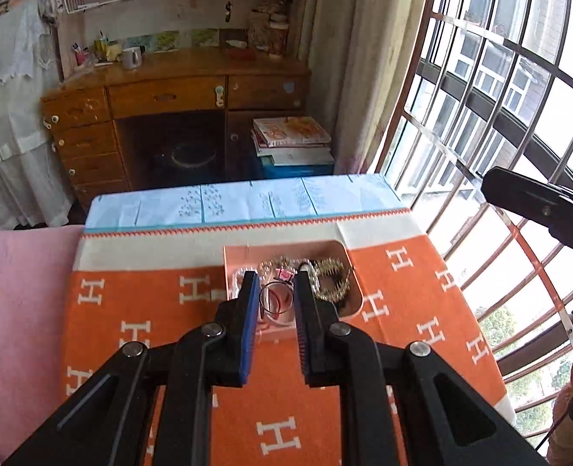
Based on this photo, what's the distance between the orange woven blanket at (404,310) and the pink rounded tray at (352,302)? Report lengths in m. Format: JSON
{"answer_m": 0.102}
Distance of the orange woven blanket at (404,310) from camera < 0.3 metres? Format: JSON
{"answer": false}
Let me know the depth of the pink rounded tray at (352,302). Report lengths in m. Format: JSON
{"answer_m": 0.353}
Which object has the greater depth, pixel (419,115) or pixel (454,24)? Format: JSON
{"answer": "pixel (419,115)"}
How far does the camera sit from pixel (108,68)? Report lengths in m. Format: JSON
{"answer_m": 0.821}
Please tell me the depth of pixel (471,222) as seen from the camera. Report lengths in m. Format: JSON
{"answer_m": 0.622}
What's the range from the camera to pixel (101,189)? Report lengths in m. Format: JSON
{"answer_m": 1.061}
